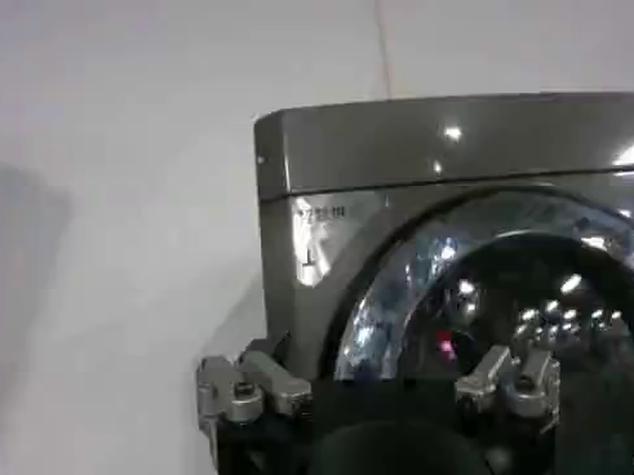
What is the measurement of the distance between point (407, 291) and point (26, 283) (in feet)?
3.893

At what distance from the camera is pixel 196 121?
1.467 meters

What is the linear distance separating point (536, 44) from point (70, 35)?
5.664ft

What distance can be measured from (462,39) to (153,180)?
1257mm

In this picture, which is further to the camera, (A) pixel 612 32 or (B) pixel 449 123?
(A) pixel 612 32

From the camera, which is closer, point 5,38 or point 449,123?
point 449,123

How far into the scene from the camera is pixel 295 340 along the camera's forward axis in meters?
0.551

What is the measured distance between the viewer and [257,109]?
149.2cm

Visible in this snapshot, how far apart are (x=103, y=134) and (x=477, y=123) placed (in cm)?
124.8

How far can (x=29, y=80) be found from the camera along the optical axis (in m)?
1.487

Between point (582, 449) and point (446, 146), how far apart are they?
479mm

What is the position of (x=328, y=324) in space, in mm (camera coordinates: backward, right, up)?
(-554, 16, -113)

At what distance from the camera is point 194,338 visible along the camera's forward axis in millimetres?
1253

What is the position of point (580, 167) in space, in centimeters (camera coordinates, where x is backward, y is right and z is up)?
(-60.0, 39.2, 10.5)

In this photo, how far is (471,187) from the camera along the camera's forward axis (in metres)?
0.588

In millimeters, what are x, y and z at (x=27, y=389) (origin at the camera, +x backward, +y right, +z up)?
(-1191, -764, -403)

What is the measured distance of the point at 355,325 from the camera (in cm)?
55.5

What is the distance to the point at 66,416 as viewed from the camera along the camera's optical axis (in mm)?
1174

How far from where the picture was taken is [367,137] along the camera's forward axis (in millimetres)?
609

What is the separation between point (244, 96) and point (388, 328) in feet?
3.859

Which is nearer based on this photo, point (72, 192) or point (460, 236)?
point (460, 236)
